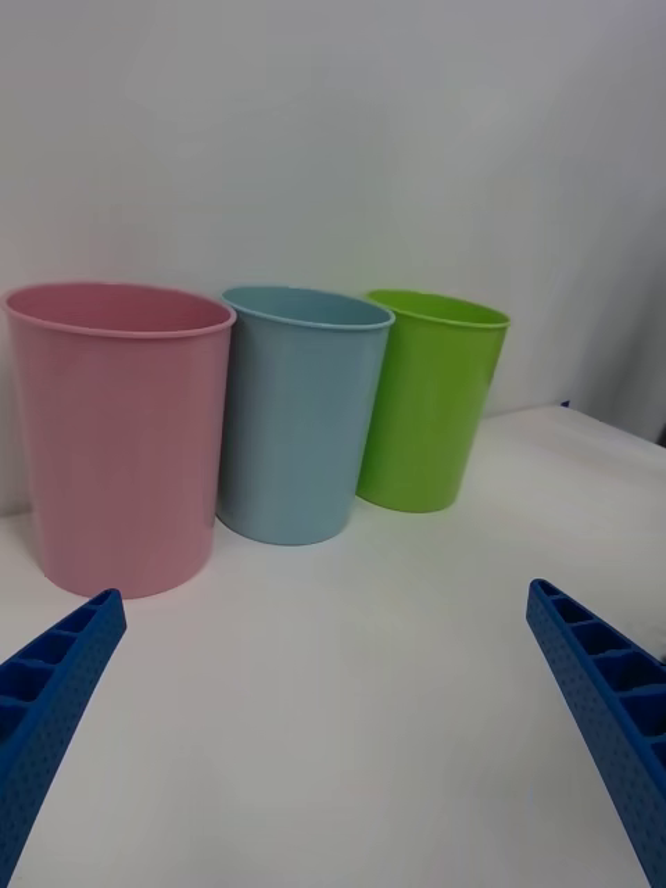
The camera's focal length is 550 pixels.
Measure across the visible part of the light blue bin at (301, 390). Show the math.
True span: about 26.6 cm
Edge pixels: (302, 543), (308, 291)
Apparent span = sqrt((308 - 302)^2 + (543 - 291)^2) = 252 px
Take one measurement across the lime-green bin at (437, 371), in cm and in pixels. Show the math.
True span: about 26.2 cm
Edge pixels: (409, 511), (440, 296)
Apparent span = sqrt((440 - 409)^2 + (511 - 296)^2) = 217 px
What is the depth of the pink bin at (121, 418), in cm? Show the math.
True span: about 14.4 cm
Edge pixels: (23, 437), (220, 444)
Apparent span = sqrt((220 - 23)^2 + (444 - 437)^2) = 197 px
Distance = focal length * true span / apparent span = 550 * 14.4 / 197 = 40.2 cm
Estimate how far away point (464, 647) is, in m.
0.439
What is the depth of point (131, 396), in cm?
37.3
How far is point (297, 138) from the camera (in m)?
0.541
